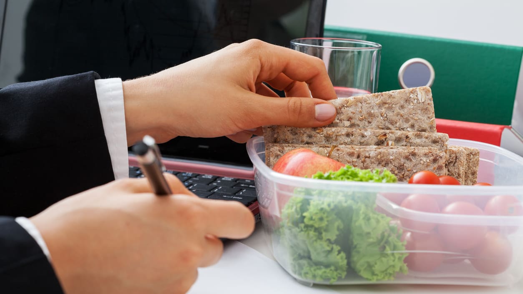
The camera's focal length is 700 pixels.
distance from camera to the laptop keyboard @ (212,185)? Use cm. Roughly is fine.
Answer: From the lens, the laptop keyboard @ (212,185) is about 55 cm away.
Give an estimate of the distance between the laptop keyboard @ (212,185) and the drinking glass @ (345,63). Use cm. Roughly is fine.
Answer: The direct distance between the laptop keyboard @ (212,185) and the drinking glass @ (345,63) works out to 15 cm.
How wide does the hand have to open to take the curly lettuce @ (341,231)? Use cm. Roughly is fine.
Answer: The breadth of the curly lettuce @ (341,231) is about 7 cm.
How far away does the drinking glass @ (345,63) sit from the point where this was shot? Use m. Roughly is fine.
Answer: Seen from the camera, the drinking glass @ (345,63) lies at a depth of 0.57 m.
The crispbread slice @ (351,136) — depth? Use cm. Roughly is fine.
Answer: The distance between the lens and the crispbread slice @ (351,136) is 49 cm.
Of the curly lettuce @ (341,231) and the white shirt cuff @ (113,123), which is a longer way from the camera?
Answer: Checking the curly lettuce @ (341,231) against the white shirt cuff @ (113,123), the farther from the camera turns out to be the white shirt cuff.
